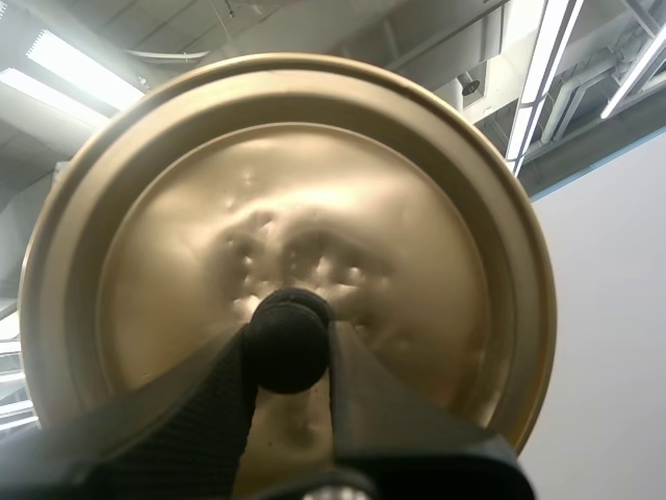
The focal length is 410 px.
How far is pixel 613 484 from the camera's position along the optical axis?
437 millimetres

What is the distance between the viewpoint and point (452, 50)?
2.663m

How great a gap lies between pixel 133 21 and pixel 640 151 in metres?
2.511

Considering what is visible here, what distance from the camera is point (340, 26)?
2300mm

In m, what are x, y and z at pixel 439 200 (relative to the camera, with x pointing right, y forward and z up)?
(0.037, 0.153, 0.018)

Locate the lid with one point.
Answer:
[312,188]

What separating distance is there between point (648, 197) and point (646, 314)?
0.134 m

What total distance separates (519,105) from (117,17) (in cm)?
305.5

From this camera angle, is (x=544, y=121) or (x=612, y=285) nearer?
(x=612, y=285)

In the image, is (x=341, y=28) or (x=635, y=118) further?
(x=635, y=118)

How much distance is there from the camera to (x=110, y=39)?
2.215 meters

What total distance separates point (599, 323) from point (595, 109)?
17.915 ft

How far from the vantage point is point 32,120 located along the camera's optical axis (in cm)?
229.5

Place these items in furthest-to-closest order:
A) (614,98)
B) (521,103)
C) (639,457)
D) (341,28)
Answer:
1. (614,98)
2. (521,103)
3. (341,28)
4. (639,457)

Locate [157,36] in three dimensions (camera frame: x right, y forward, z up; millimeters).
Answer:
(-1043, 2289, 1210)

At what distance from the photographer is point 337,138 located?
6.10 inches

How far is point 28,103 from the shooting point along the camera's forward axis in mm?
2161

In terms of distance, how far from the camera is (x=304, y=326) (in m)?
0.116
